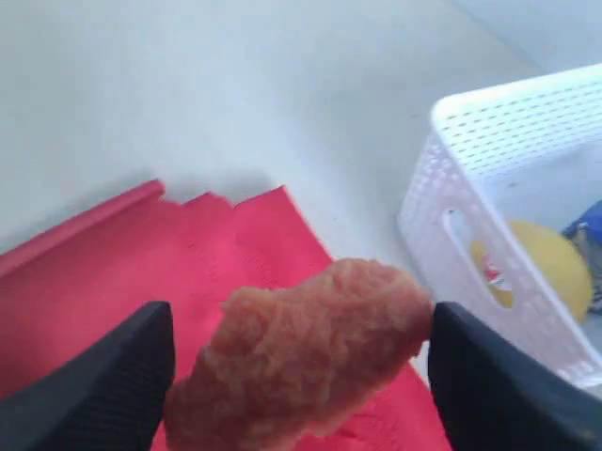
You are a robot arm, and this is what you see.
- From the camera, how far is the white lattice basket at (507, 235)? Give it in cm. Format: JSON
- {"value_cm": 19.0}
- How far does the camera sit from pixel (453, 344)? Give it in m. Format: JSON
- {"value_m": 0.103}
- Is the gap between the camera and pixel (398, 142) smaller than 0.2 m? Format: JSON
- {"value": false}
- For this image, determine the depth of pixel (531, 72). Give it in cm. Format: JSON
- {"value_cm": 39.6}
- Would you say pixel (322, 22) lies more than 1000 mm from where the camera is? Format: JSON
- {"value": false}
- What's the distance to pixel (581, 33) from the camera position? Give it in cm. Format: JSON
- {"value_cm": 36.3}
